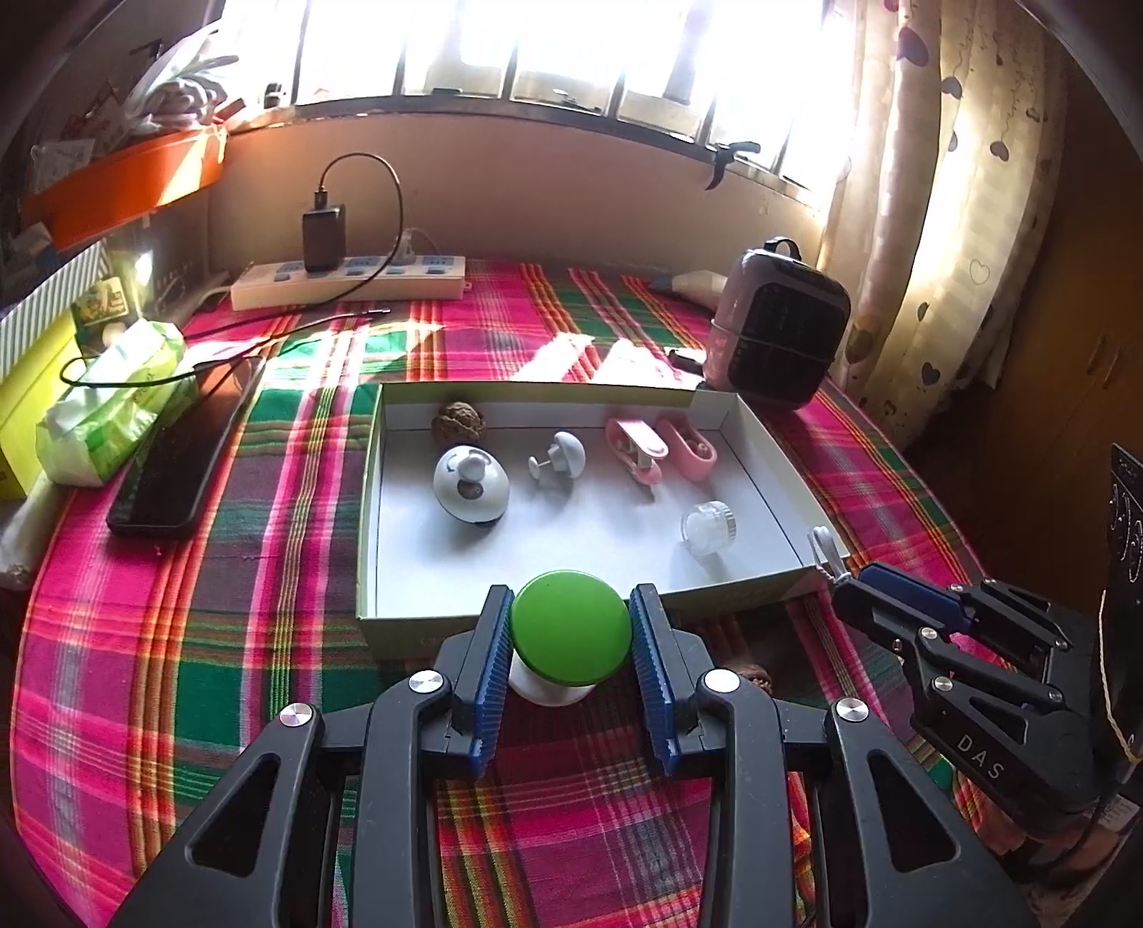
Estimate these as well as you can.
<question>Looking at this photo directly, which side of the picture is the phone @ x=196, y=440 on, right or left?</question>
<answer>left</answer>
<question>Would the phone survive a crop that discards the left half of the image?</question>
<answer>no</answer>
